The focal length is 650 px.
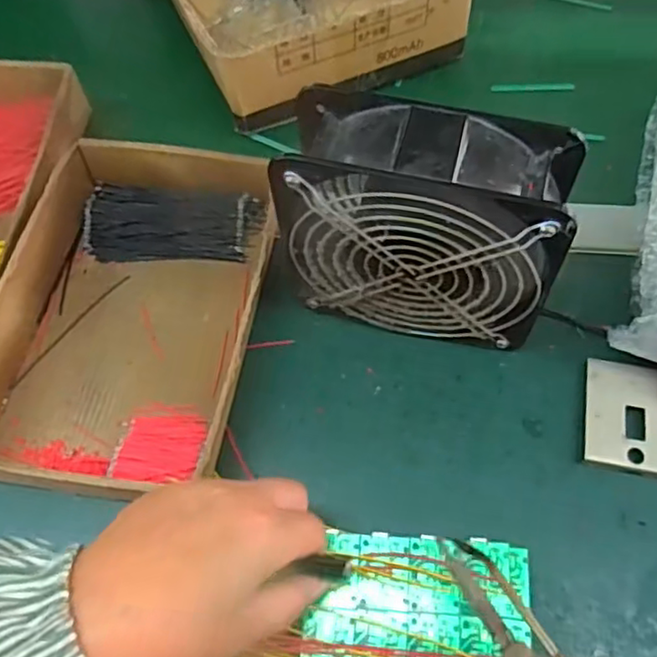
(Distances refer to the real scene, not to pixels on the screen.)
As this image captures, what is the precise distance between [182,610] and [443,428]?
195mm

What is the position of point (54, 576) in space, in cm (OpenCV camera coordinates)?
(-9.9, 9.0, 24.7)

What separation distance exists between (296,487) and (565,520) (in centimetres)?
16.1

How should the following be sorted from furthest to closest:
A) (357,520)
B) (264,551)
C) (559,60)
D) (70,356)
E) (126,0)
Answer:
(126,0) → (559,60) → (70,356) → (357,520) → (264,551)

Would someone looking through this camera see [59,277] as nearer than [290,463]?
No

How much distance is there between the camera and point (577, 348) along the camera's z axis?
0.403m

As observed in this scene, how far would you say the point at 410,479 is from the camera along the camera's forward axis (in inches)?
14.98

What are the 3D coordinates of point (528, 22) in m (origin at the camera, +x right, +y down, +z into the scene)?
(0.184, -0.282, 0.573)

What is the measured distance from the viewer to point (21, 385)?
41.7cm

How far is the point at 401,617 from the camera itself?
0.321m

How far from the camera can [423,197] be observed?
30.2 cm

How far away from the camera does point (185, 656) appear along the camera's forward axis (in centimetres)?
24.7

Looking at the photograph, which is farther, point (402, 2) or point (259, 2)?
point (259, 2)

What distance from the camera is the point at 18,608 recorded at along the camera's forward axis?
23.6cm

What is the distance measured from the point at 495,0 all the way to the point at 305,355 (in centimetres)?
40.0

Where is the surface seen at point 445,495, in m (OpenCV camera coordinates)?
(0.068, 0.097, 0.374)

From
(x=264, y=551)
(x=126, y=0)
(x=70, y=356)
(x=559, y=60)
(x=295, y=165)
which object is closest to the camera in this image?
(x=264, y=551)

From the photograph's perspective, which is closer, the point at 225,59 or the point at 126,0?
the point at 225,59

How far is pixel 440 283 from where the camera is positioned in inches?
13.90

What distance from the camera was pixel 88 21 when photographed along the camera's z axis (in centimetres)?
80.2

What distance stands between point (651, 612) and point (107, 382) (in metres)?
0.340

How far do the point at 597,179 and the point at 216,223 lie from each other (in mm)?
288

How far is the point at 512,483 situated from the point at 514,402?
0.049 m
